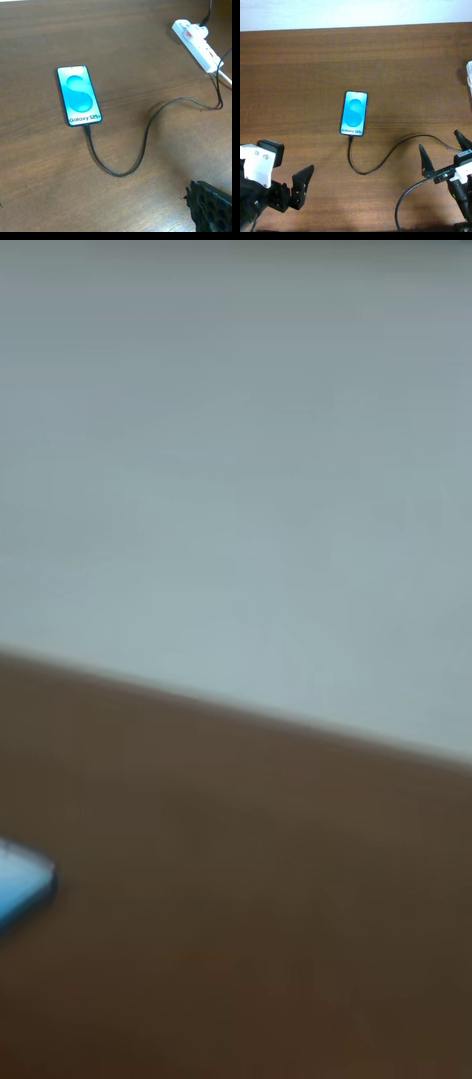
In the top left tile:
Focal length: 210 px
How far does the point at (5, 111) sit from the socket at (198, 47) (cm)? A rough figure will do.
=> The distance of the socket at (198, 47) from the point at (5, 111) is about 58 cm.
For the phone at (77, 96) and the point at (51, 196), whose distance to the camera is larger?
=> Between the phone at (77, 96) and the point at (51, 196), the object deeper in the scene is the phone at (77, 96).
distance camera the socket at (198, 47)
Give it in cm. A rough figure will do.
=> Relative to the camera, the socket at (198, 47) sits at a depth of 67 cm.
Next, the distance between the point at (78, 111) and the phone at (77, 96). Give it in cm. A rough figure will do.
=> The estimated distance from the phone at (77, 96) to the point at (78, 111) is 4 cm.
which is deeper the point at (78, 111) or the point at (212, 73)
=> Looking at the point at (78, 111) and the point at (212, 73), the one further back is the point at (212, 73).
